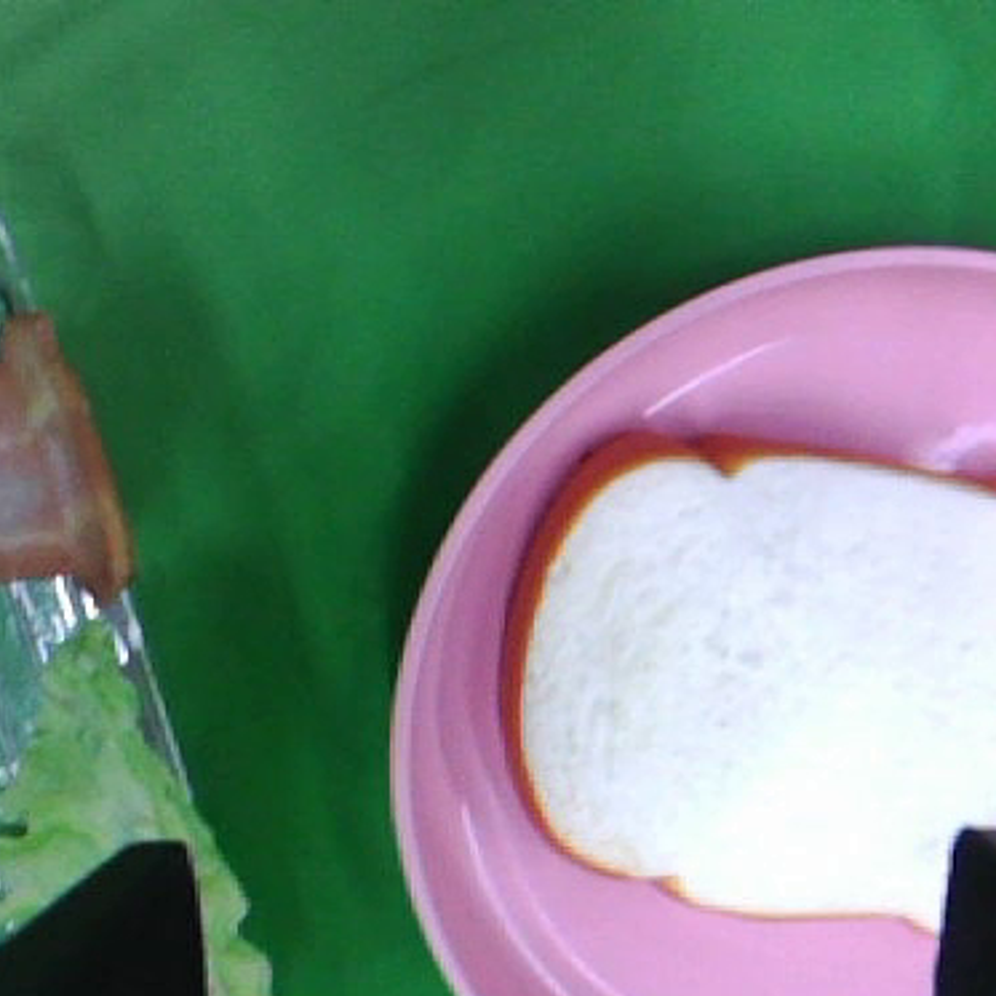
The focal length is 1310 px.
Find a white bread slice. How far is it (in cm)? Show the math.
Position in the image: (794, 666)
Opposite edges: (787, 913), (852, 461)
Size in pixels = √((852 - 787)² + (913 - 461)²) = 457 px
Physical size ≈ 9.6 cm
Depth = focal length × physical size / size in pixels = 1310 × 9.6 / 457 = 27.5 cm
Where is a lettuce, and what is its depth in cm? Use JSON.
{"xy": [94, 789], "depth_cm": 26.5}
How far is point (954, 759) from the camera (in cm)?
27.9
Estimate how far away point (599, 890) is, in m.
0.292
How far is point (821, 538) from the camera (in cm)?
26.8
